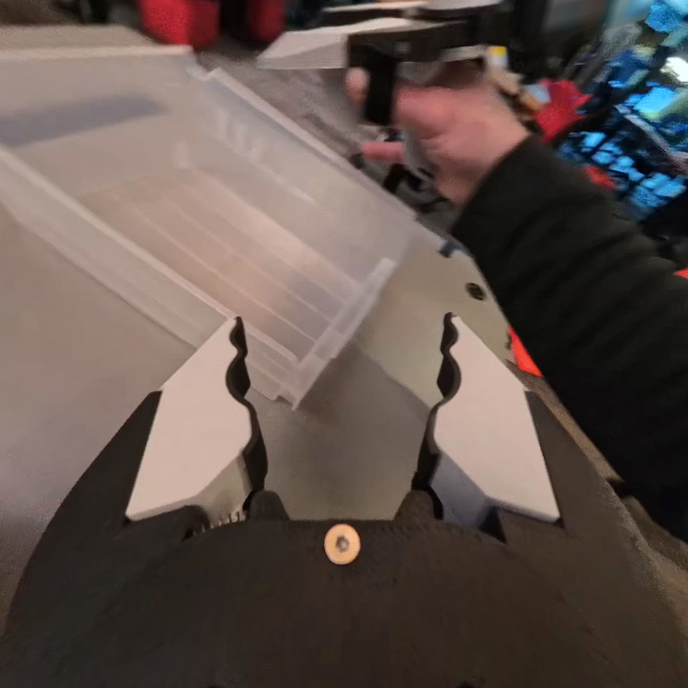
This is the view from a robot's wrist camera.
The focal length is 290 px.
Which one is closer to the lens, the grey table near column 428, row 297 or the spot at column 590, row 99, in this image?
Answer: The grey table near column 428, row 297.
Tell me the distance between the spot at column 47, row 523 and the spot at column 66, row 382. Measure in centimetres.
Answer: 9cm.
How far does the black sleeve near column 558, row 297 lie from the point of view of this shot in centimetres?
Answer: 20cm.
